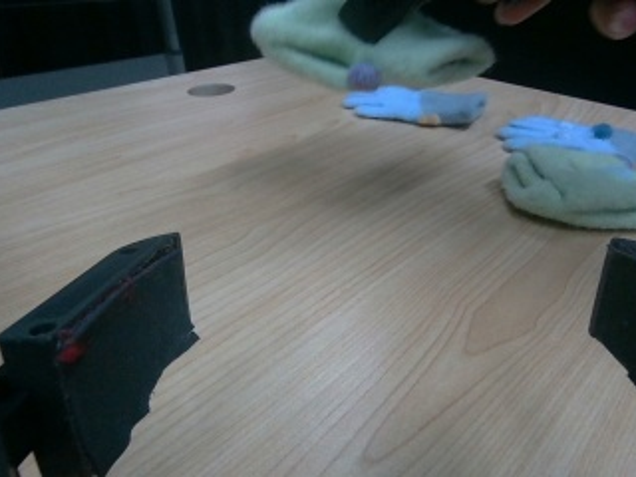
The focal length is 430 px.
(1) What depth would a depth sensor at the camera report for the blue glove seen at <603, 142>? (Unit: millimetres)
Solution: 300 millimetres.
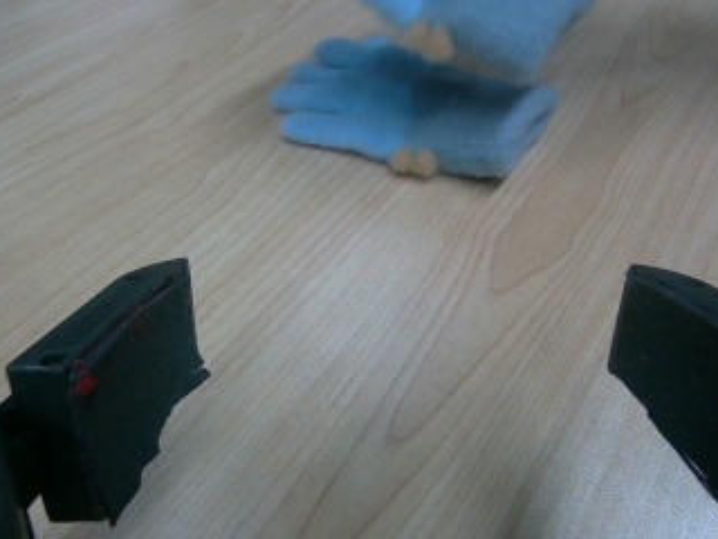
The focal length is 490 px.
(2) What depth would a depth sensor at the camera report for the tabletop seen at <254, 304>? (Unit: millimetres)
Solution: 162 millimetres.
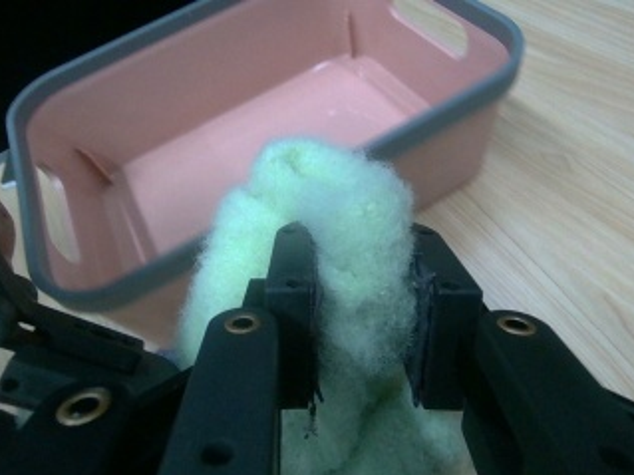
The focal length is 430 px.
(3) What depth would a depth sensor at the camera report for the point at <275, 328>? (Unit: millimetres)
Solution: 68 millimetres.
